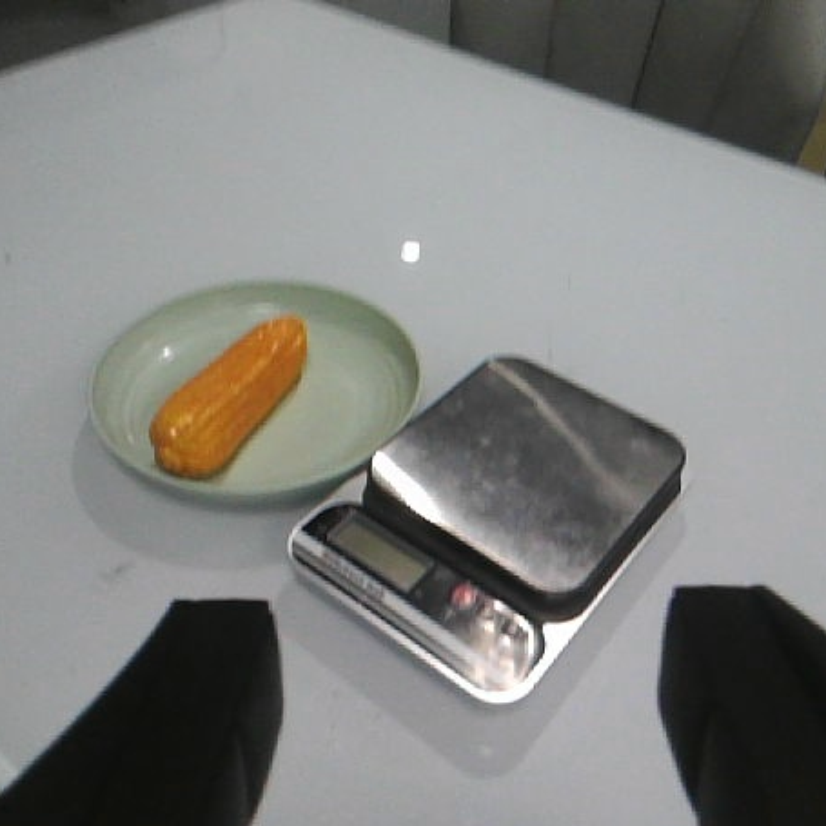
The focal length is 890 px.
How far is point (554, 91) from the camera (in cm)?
95.9
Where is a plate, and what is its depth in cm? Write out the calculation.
Pixel: (356, 394)
Opposite edges: (89, 392), (418, 392)
Apparent size = 418 - 89 = 329 px
Physical size ≈ 19.2 cm
Depth = focal length * physical size / apparent size = 890 * 19.2 / 329 = 51.9 cm
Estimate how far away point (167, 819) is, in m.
0.077
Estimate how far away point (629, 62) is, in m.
1.187
